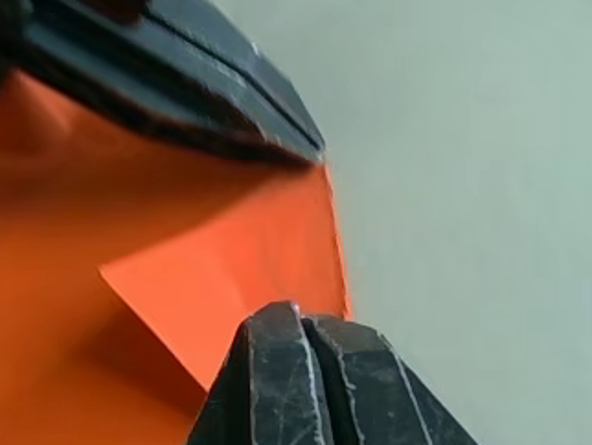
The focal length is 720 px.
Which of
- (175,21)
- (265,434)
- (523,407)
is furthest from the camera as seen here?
(175,21)

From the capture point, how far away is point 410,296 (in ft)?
0.459

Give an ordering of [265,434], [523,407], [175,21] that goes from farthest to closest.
[175,21] > [523,407] > [265,434]

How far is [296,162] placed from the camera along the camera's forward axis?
163mm

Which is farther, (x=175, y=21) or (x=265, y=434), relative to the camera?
(x=175, y=21)

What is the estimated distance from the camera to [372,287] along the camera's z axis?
0.142m

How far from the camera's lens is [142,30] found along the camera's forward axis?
14.7 centimetres

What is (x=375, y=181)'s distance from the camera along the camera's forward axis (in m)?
0.160

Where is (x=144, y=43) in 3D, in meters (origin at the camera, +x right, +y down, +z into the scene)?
(-0.031, -0.036, 0.145)

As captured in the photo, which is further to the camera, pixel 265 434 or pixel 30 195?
pixel 30 195

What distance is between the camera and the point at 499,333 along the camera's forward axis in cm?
13.1

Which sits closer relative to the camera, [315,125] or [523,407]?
[523,407]

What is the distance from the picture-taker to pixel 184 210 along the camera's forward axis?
15.7 cm

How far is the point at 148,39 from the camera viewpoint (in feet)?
0.480

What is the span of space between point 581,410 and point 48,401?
90 millimetres

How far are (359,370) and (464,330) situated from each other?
0.208 ft

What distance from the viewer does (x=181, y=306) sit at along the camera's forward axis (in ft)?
0.386

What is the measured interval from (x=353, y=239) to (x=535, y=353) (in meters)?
0.043

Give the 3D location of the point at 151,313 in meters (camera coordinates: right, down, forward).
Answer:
(-0.023, 0.014, 0.113)

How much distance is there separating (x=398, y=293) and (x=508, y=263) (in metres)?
0.022

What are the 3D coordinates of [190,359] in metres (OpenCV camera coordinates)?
(-0.017, 0.022, 0.112)

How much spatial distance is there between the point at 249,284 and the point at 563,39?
108 millimetres
